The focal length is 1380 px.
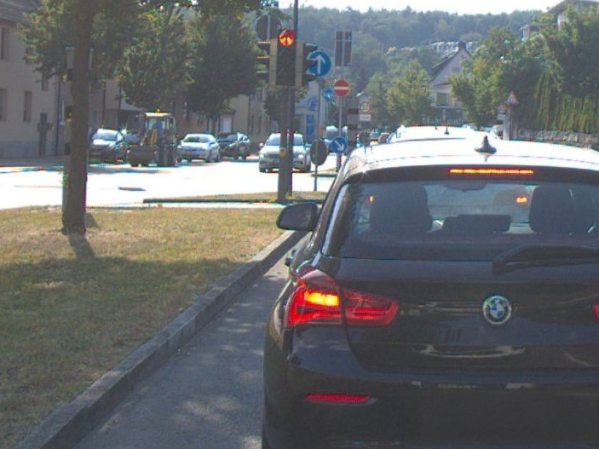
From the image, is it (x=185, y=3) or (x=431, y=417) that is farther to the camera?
(x=185, y=3)

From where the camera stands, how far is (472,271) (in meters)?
4.88

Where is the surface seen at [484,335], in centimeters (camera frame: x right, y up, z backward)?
(65, -37, -485)

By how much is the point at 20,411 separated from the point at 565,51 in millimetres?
55953

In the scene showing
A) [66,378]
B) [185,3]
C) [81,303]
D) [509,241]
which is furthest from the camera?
[185,3]

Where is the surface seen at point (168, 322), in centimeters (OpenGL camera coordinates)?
(-93, -66, -1004)

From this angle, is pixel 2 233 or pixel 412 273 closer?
pixel 412 273

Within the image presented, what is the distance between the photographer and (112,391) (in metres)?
7.46

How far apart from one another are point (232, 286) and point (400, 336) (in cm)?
737

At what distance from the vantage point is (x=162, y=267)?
545 inches

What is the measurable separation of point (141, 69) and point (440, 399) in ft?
240

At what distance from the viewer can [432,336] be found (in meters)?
4.87

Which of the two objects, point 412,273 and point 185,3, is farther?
point 185,3

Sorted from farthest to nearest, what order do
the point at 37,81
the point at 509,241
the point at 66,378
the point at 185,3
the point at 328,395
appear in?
the point at 37,81 → the point at 185,3 → the point at 66,378 → the point at 509,241 → the point at 328,395

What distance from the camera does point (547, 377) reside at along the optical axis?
479 cm

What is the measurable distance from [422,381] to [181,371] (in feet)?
13.5

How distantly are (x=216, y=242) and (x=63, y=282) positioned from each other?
454 centimetres

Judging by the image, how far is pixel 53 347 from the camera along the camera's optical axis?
346 inches

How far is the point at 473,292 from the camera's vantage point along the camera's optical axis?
4868 mm

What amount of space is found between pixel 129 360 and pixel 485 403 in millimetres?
3974

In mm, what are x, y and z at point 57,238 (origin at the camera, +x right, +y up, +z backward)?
(-2942, -143, -17270)

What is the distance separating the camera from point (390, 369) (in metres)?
4.94

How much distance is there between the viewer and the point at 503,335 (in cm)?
486
